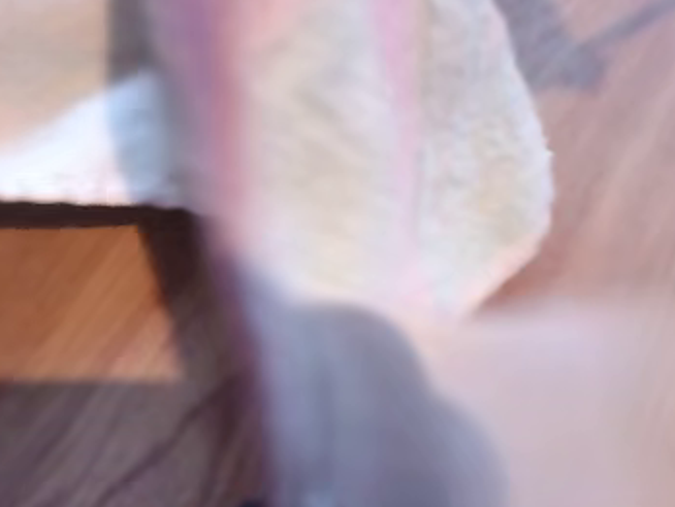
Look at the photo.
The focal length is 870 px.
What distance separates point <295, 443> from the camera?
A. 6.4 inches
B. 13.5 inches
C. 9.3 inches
A. 6.4 inches

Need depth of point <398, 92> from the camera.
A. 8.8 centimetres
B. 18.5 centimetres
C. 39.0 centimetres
B. 18.5 centimetres

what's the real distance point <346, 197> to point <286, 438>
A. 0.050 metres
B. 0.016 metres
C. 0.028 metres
A. 0.050 metres

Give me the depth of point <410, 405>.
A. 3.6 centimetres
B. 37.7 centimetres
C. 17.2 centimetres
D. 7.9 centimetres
C. 17.2 centimetres

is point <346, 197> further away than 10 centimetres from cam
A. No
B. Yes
B. Yes

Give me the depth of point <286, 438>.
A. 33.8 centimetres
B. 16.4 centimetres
B. 16.4 centimetres

